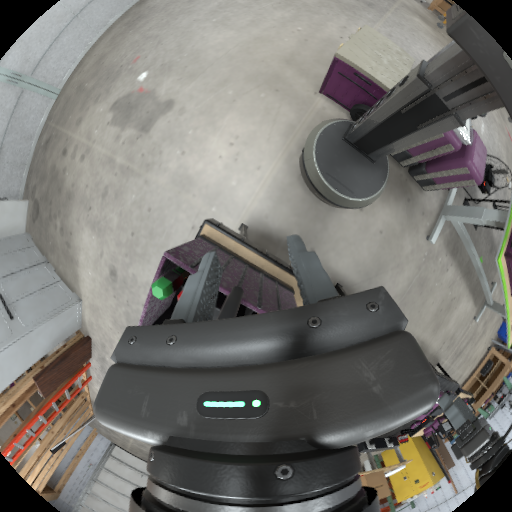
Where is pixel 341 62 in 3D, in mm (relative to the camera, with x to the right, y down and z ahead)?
(468, -1059, 606)

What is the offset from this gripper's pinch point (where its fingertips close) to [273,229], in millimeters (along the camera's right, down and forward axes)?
(114, -168, 1079)

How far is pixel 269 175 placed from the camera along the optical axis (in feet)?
3.797

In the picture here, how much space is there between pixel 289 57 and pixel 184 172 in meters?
1.244

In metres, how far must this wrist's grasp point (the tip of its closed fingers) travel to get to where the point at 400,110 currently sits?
0.757

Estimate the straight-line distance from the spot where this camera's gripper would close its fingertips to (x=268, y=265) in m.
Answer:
0.328

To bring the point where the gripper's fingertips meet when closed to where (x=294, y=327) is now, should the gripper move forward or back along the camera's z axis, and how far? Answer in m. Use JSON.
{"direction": "back", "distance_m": 0.096}

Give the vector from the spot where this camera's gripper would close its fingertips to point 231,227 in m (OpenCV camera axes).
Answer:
(-0.156, -0.183, 1.090)

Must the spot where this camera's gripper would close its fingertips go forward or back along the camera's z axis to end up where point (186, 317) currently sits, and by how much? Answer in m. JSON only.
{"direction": "back", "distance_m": 0.063}

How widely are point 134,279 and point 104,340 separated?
1067 mm

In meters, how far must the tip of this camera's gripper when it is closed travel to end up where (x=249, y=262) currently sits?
0.313

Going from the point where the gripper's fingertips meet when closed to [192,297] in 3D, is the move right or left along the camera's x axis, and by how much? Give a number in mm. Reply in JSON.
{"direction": "left", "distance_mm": 33}

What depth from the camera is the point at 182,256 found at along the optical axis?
29.7cm

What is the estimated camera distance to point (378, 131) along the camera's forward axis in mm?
602

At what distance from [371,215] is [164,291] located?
135.8 cm

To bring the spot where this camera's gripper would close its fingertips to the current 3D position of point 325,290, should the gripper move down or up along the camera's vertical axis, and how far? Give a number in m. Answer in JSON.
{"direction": "down", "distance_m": 0.017}

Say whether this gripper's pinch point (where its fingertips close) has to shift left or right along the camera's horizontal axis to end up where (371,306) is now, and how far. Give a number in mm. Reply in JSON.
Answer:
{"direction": "right", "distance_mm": 40}

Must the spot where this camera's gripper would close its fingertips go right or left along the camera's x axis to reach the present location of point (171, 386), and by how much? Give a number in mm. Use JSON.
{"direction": "left", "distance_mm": 23}

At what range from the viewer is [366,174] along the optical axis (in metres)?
0.883

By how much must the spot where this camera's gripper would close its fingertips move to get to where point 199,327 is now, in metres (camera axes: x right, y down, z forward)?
(-0.018, 0.027, -0.087)
